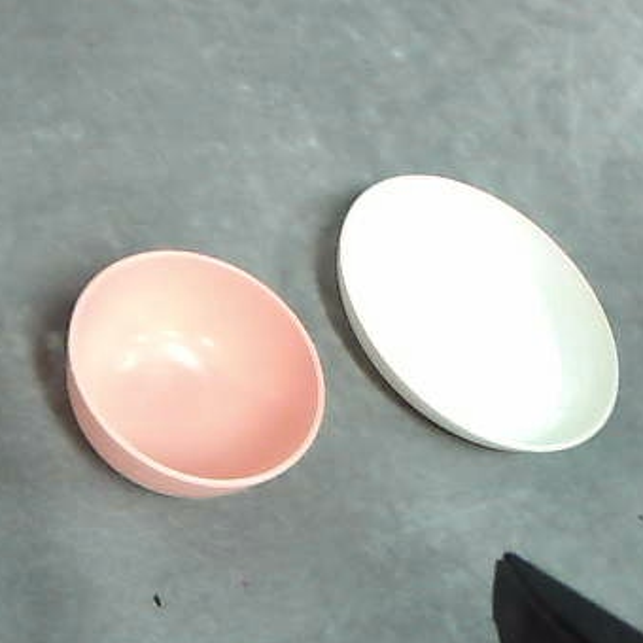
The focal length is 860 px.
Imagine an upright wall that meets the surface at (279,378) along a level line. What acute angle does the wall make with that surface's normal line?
58°
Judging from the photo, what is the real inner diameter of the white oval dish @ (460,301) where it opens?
18.6 cm
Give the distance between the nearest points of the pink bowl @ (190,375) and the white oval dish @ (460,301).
6.4 cm
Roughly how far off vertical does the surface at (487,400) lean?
85°
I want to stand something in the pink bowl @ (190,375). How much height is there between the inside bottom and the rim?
5.1 cm
